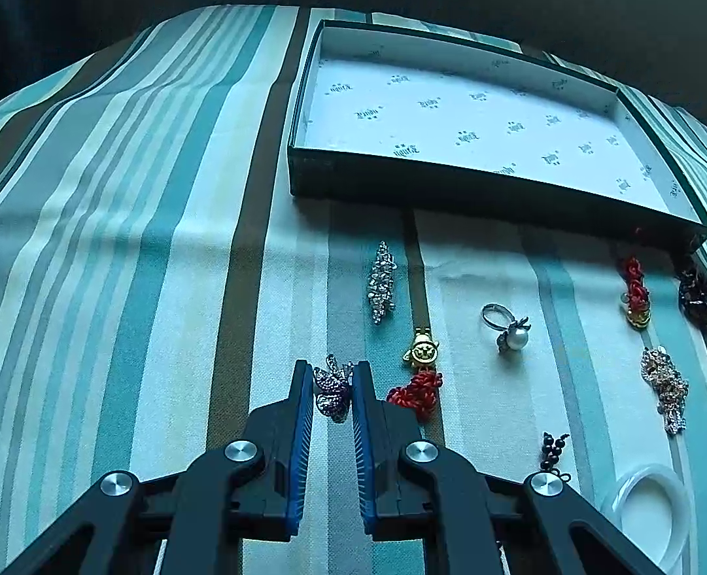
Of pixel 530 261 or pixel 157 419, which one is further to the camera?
pixel 530 261

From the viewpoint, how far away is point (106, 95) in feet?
0.921

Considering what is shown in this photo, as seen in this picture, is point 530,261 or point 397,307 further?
point 530,261

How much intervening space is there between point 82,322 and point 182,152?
13.2 centimetres

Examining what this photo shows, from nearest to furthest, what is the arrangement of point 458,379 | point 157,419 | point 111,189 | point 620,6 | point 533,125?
point 157,419 → point 458,379 → point 111,189 → point 533,125 → point 620,6

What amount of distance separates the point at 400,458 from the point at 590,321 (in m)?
0.180

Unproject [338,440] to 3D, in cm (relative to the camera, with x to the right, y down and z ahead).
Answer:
(-0.6, 6.2, 15.6)

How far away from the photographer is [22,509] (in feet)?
0.368

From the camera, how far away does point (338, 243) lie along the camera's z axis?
0.212 metres

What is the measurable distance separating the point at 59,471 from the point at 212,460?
12.5 centimetres

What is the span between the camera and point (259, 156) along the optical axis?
0.246 metres

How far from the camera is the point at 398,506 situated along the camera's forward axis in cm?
6.6

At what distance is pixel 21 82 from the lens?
46.7 centimetres

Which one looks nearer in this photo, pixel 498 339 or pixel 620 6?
pixel 498 339

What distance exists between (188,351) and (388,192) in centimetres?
13.5

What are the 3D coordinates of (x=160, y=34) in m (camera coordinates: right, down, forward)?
(-0.242, -0.321, 0.397)

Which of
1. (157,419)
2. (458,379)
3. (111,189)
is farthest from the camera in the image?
(111,189)

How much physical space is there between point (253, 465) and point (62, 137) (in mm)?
315

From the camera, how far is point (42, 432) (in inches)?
5.30

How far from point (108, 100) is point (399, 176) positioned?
26.1cm

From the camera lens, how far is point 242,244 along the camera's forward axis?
20.4 centimetres

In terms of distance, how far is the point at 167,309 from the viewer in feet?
0.586

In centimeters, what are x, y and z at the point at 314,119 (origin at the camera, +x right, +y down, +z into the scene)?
(-2.7, -12.0, 27.1)
